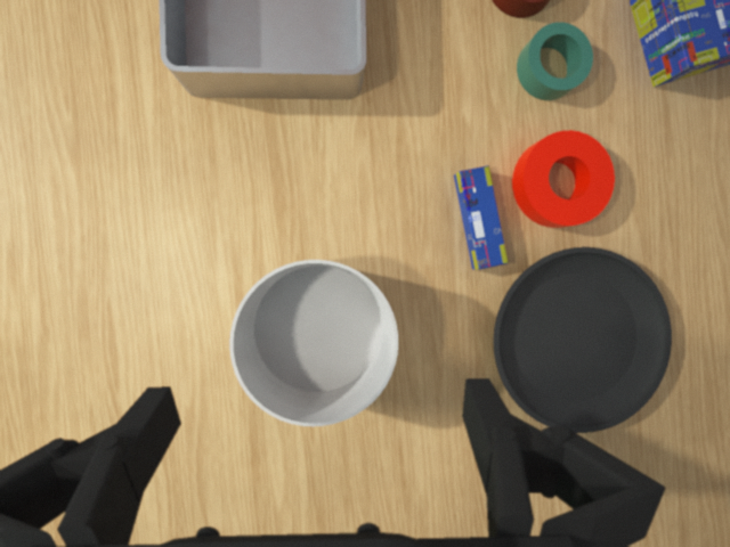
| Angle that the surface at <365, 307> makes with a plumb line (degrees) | 90° |
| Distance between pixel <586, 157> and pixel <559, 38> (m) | 0.09 m |
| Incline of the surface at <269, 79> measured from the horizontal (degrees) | 89° |
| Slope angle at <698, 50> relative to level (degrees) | 0° |
